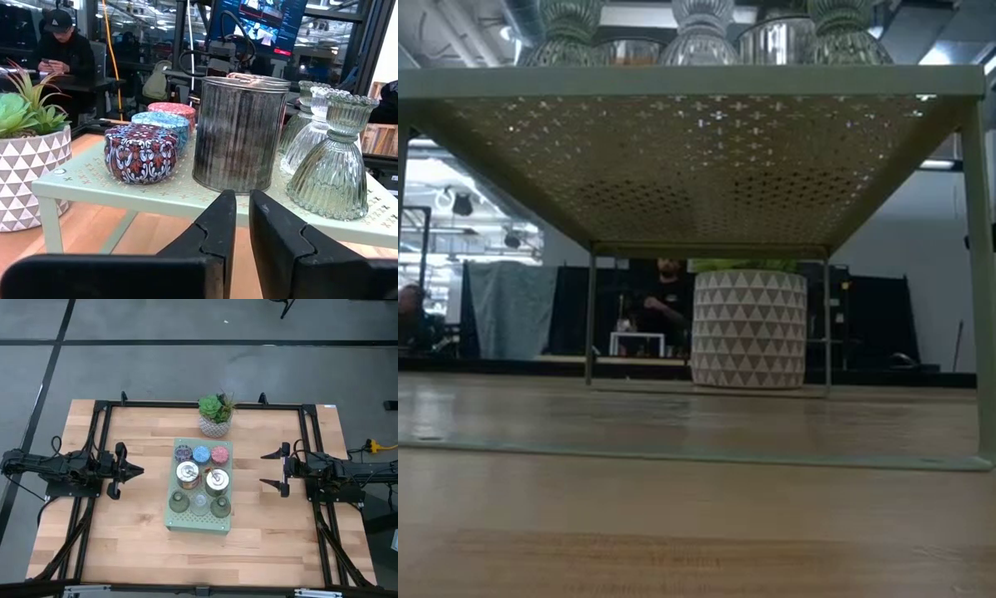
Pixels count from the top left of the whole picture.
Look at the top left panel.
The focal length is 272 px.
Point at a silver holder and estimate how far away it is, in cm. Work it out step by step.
Pixel: (239, 135)
Edge pixels: (197, 127), (278, 139)
Span in the image = sqrt((278 - 197)^2 + (139 - 127)^2) = 82 px
True span ≈ 6.8 cm
Distance from the camera = focal length * true span / span in the image = 272 * 6.8 / 82 = 22.6 cm
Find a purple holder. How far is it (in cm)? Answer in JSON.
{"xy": [139, 153], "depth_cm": 20.7}
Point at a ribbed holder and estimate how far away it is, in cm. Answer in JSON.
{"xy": [332, 159], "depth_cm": 20.9}
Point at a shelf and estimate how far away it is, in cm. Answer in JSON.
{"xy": [172, 192], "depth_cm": 21.5}
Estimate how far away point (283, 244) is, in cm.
6.5
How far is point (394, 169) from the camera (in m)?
0.78
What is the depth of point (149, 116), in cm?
28.1
